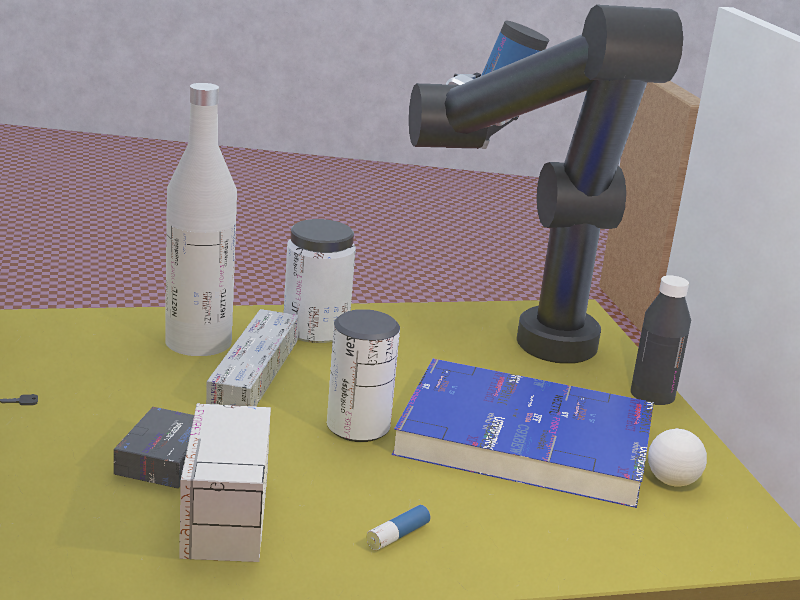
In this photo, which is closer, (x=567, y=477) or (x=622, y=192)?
(x=567, y=477)

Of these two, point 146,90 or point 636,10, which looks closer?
point 636,10

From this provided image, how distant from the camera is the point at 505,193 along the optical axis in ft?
14.46

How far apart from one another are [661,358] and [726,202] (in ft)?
0.86

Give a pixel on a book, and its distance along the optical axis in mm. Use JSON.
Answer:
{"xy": [527, 431], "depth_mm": 1213}

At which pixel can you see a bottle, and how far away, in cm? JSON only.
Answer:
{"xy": [662, 344], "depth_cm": 132.5}

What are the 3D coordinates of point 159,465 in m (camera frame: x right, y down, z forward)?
(-0.222, 0.153, 1.113)

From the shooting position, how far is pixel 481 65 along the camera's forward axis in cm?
445.5

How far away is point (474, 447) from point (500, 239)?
9.258 feet

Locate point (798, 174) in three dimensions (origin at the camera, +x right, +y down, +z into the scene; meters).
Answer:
(0.439, -0.138, 1.328)

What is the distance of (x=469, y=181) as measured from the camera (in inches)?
177.00

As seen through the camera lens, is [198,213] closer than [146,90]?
Yes

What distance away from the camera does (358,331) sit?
1178mm

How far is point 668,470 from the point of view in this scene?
1.17 m

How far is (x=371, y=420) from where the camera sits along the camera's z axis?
3.974 ft

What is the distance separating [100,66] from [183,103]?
33.4 cm

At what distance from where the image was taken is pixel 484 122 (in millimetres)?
1398

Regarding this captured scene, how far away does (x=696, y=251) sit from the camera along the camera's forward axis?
155.5 centimetres

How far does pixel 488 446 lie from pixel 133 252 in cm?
258.8
